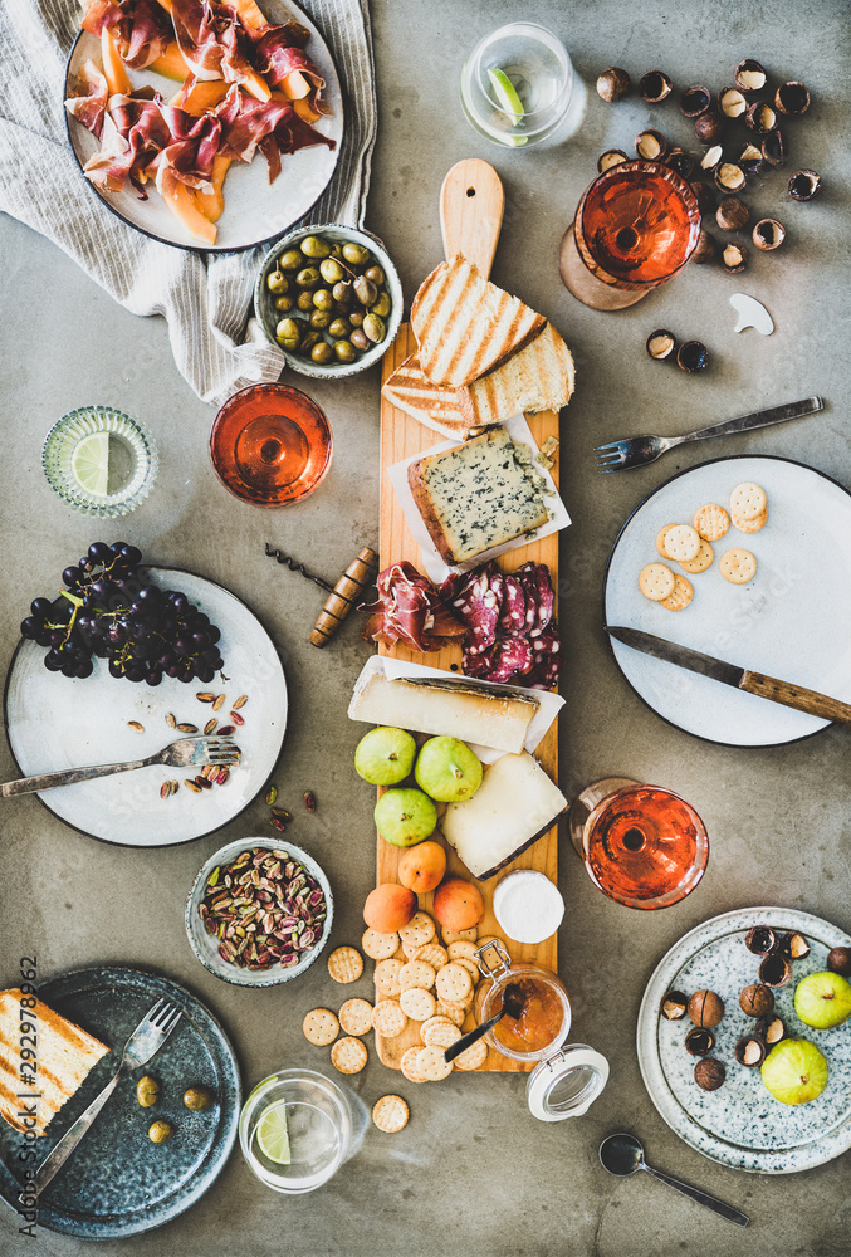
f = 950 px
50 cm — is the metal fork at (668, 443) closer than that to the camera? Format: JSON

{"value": false}

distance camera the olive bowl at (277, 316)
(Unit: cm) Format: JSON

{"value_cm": 76.0}

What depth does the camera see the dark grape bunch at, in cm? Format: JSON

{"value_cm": 73.2}

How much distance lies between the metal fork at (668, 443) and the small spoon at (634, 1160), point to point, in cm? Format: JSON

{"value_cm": 60.9}

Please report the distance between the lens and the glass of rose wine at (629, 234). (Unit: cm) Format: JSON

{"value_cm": 75.6}

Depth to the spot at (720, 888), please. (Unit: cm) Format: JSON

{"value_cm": 81.6}

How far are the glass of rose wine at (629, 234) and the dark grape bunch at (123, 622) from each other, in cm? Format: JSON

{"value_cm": 50.3}

